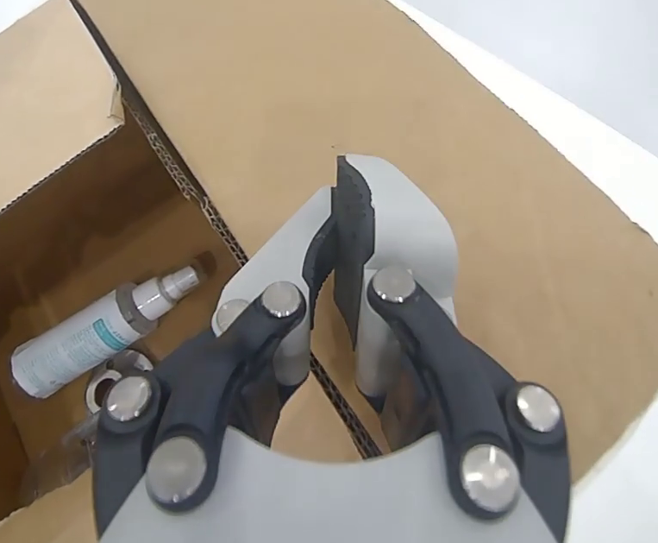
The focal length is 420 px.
Operator: Straight-line distance, point (x=648, y=319) to the spray bottle located at (x=104, y=331)? Tell me briefly.
Robot: Roughly 29.5cm in a straight line.
Operator: Straight-line distance, point (x=623, y=279) to point (x=288, y=92)? Tell me briefly.
Robot: Roughly 13.9cm in a straight line.
Operator: Straight-line distance, point (x=203, y=186) to point (x=487, y=77)? Tell me briefly.
Robot: Roughly 27.2cm in a straight line.
Operator: Straight-line distance, point (x=216, y=392) to point (x=605, y=44)? Tell me briefly.
Robot: Roughly 128.6cm in a straight line.
Operator: Estimate depth: the spray bottle located at (x=104, y=331). Tell me briefly.
Robot: Maybe 28.5cm.
Operator: Does point (x=203, y=186) sit beyond the 7cm mark from the camera? Answer yes or no.
Robot: yes
Operator: Which is the far one, point (x=288, y=92) or point (x=216, y=392)? Answer in a sentence.
Robot: Point (x=288, y=92) is deeper.
Operator: Guess how far point (x=623, y=279) is from the lens. Tell me briefly.
Robot: Looks like 13.3cm.
